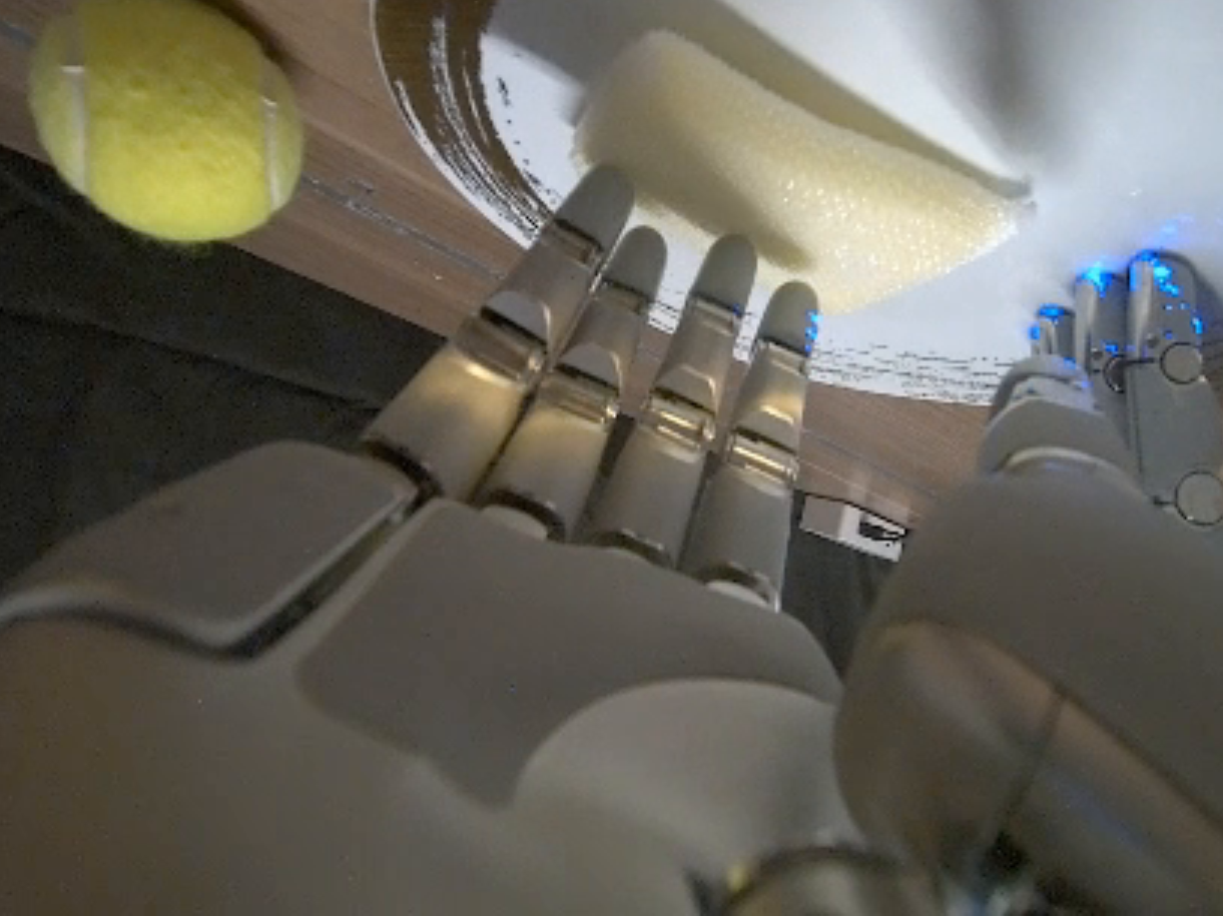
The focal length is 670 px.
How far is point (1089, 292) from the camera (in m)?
0.168
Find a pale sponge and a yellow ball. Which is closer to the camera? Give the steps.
Pale sponge: pixel (863, 220), depth ~ 14.7 cm
Yellow ball: pixel (157, 88), depth ~ 17.3 cm
Compare the depths: 14.7 < 17.3
Answer: pale sponge
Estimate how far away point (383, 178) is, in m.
0.282
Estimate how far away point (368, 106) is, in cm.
22.3
